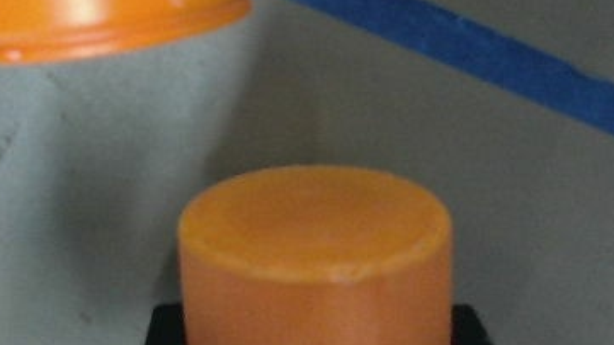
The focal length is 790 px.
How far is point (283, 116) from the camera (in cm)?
16.4
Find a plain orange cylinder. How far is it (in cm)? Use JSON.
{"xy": [318, 286], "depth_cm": 12.0}
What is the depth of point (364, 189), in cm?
14.5
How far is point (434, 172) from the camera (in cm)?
16.7
